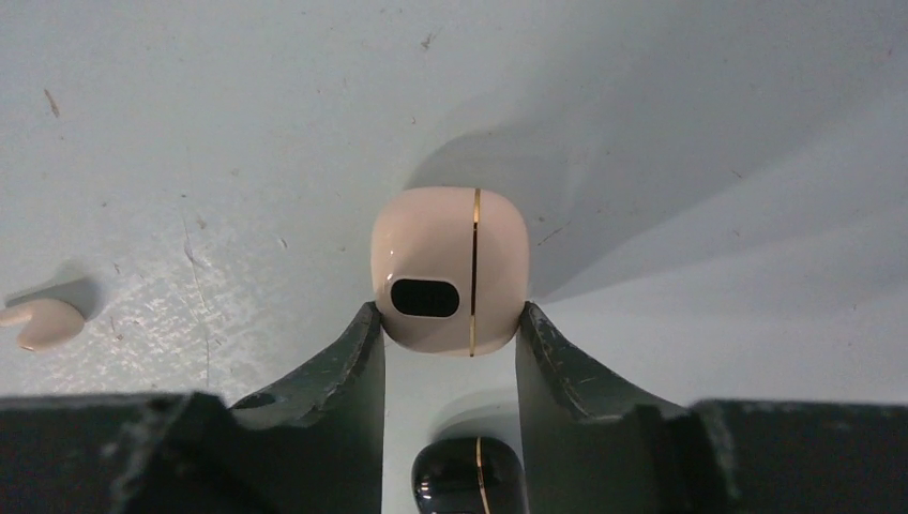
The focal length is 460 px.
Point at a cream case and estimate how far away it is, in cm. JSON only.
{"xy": [450, 273], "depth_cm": 12.4}
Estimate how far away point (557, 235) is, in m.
0.14
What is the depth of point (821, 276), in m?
0.15
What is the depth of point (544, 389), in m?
0.09
